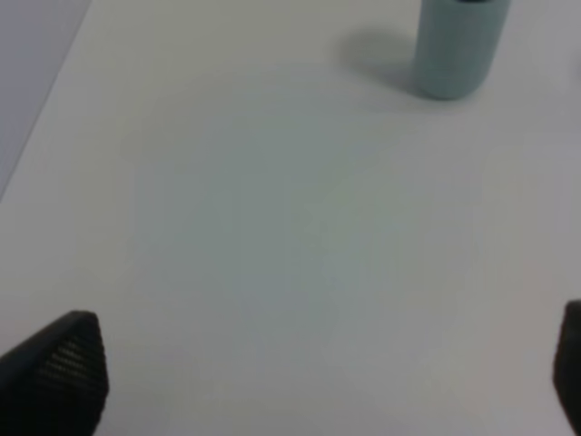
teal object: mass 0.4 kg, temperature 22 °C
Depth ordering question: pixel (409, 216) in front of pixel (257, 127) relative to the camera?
yes
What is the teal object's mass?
0.4 kg
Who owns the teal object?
I can't tell from the photo who owns it.
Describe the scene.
A mostly bare, pale surface fills the view, with a teal cylindrical object partly cut off at the top. Dark, ridged gripper fingers show at the lower left and right edges.
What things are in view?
A teal cylindrical object, a pale surface, and two dark gripper fingers.
